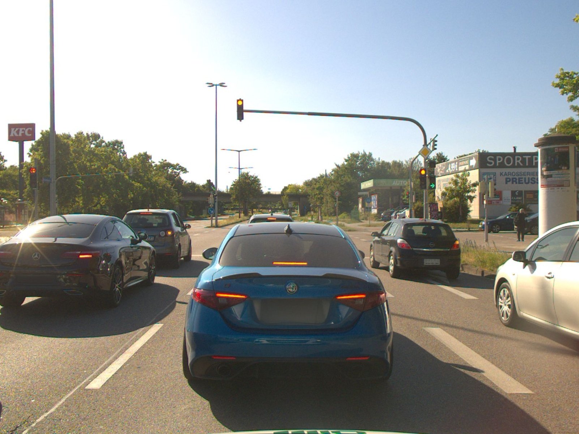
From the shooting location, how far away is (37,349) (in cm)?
657

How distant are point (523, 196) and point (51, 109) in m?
44.6

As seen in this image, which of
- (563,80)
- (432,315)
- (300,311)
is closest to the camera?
(300,311)

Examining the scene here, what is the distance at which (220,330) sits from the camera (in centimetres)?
453

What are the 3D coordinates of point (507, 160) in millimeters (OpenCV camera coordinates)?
(20601, -5142, 55306)

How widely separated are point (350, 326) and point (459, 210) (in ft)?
171

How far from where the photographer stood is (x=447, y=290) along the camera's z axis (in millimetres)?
12170

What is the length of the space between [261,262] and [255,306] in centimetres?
33

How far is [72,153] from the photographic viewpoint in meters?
71.6

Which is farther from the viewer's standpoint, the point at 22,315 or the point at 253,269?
the point at 22,315

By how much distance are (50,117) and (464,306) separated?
69.0 feet

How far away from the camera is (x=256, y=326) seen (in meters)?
4.61

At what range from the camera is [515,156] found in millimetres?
55322

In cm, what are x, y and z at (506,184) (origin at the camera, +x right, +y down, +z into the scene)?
(2069, -296, 5563)

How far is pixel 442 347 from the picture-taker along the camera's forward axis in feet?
22.9

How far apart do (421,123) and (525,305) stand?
700 inches

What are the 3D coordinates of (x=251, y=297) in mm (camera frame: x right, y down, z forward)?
(-301, 603, 4597)

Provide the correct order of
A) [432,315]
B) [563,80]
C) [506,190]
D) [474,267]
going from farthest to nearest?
[506,190] → [563,80] → [474,267] → [432,315]

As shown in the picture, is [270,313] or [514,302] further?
[514,302]

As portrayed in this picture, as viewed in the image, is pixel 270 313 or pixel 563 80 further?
pixel 563 80

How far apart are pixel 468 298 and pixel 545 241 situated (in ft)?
11.3

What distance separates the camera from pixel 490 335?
757cm

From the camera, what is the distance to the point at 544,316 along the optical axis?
737cm
